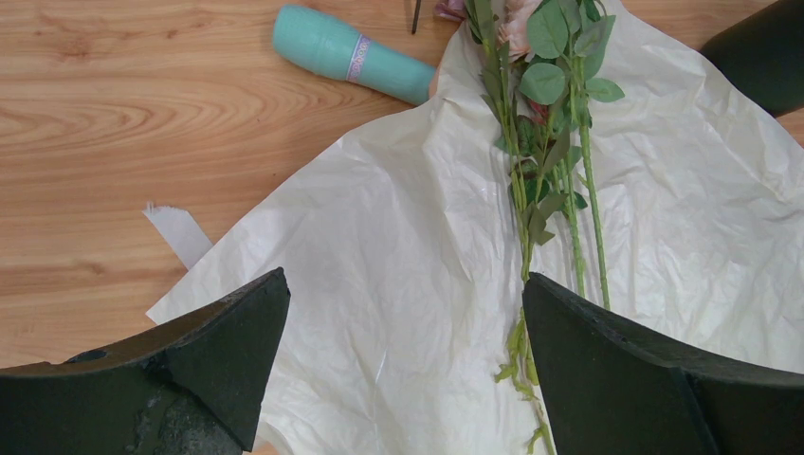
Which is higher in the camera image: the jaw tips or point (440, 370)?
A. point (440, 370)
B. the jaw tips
B
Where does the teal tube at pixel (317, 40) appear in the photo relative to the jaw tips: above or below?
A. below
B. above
B
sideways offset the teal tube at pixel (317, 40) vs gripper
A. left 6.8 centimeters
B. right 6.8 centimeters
A
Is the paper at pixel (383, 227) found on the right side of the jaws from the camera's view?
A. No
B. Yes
A
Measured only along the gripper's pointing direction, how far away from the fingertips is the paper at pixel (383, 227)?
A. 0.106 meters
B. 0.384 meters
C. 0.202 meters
A
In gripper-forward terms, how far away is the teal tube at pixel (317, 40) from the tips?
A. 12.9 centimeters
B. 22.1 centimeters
B
